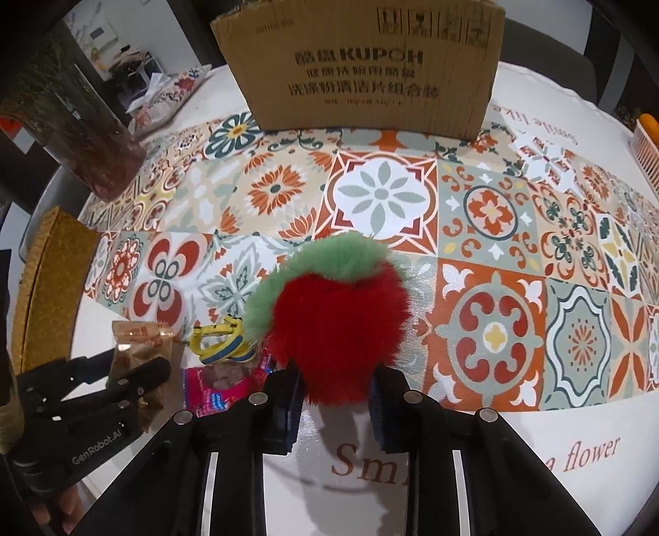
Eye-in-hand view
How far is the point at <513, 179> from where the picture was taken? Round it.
Around 7 inches.
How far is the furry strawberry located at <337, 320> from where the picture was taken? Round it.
Around 4 inches.
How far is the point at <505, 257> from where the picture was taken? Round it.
Around 6 inches.
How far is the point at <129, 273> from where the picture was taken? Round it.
Around 8 inches.
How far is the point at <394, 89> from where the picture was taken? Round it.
Around 6 inches.
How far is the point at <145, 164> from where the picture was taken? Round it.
Around 12 inches.
